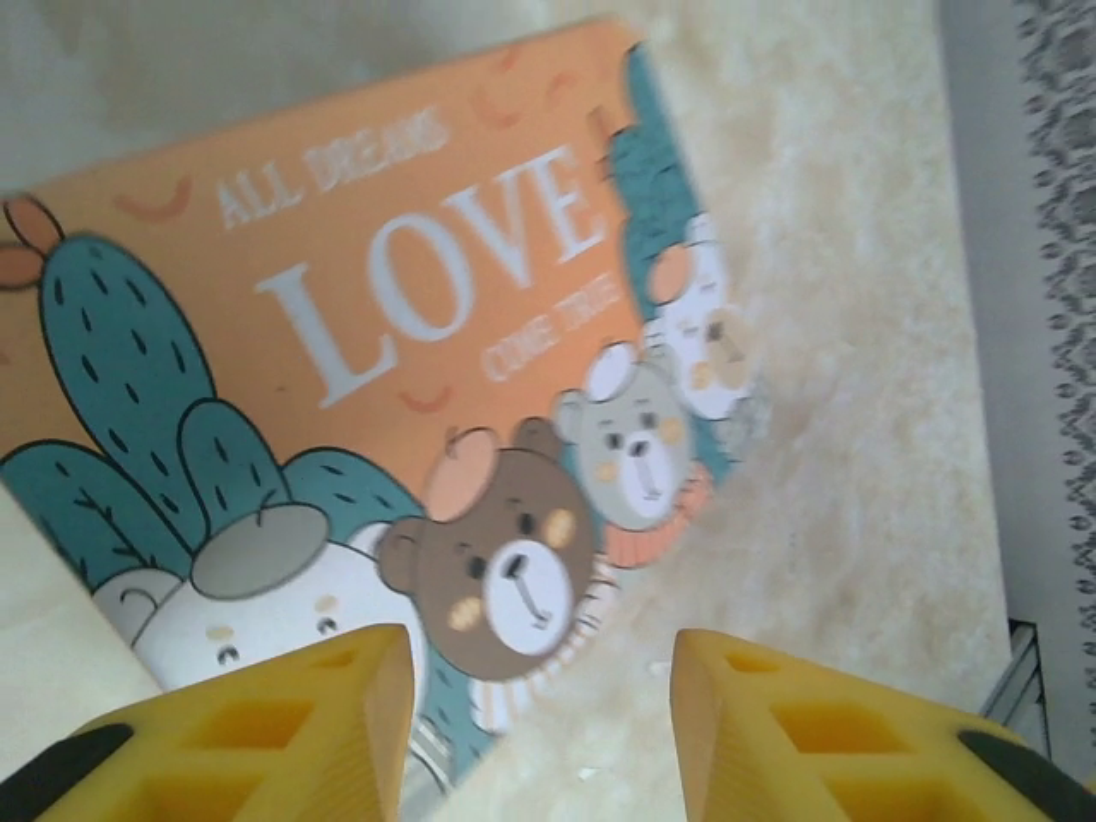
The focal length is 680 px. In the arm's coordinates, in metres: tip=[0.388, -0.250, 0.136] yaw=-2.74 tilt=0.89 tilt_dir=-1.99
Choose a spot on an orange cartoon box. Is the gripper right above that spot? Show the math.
Orange cartoon box: pixel (386, 351)
Spot straight below the gripper: (383, 614)
Gap right in the picture ≈ -0.002 m
Gap up in the picture ≈ 0.050 m
Picture right, in the arm's axes = (cos(yaw), sin(yaw)) = (cos(-2.74), sin(-2.74)) = (-0.920, -0.391)
Picture up, in the arm's axes = (-sin(yaw), cos(yaw)) = (0.391, -0.920)
Move = gap right × picture right + gap up × picture up = -0.002 × (-0.920, -0.391) + 0.050 × (0.391, -0.920) = (0.021, -0.045) m
Target = tip + move = (0.388, -0.250) + (0.021, -0.045) = (0.409, -0.295) m
Distance to move = √(0.021² + (-0.045)²) = 0.050 m
Lined up (within 0.02 m)? 0.050 ≥ 0.02, so no
